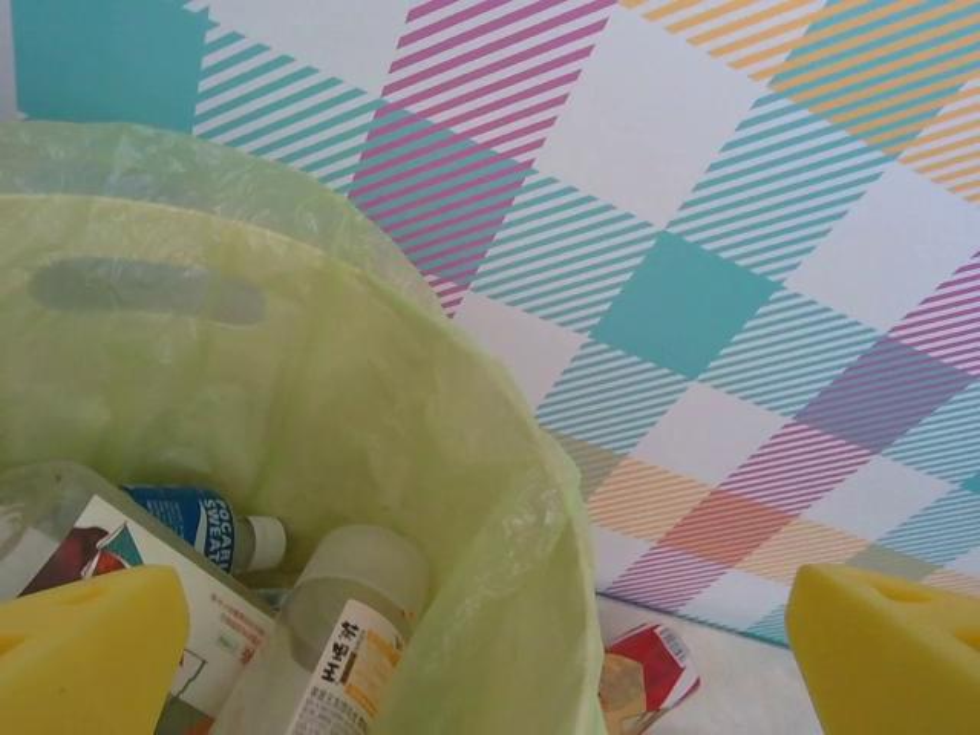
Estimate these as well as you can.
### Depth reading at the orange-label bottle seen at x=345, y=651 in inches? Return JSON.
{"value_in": 8.8}

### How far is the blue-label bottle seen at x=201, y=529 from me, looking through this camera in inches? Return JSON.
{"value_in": 11.5}

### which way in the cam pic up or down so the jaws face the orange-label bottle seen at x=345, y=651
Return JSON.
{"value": "down"}

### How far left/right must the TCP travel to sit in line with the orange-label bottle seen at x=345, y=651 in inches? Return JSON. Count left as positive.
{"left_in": 2.0}

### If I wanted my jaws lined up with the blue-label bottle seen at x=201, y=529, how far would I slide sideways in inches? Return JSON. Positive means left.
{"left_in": 5.4}

